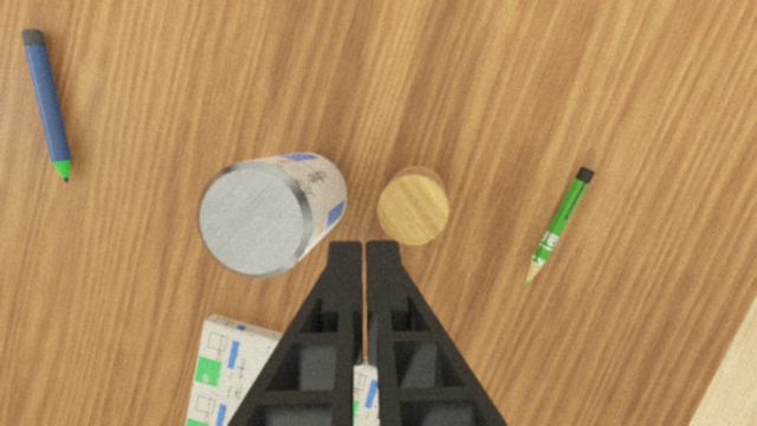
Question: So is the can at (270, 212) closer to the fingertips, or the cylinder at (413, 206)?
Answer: That's the can.

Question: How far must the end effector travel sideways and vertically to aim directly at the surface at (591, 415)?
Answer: Shift 0.180 m to the right and 0.234 m down.

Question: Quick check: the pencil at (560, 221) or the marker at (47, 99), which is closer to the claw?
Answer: Closer one's the pencil.

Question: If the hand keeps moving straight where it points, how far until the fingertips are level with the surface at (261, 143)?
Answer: The surface at (261, 143) is 0.239 m ahead.

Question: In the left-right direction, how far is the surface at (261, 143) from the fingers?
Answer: 0.079 m to the left.

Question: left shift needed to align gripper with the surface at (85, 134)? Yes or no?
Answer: yes

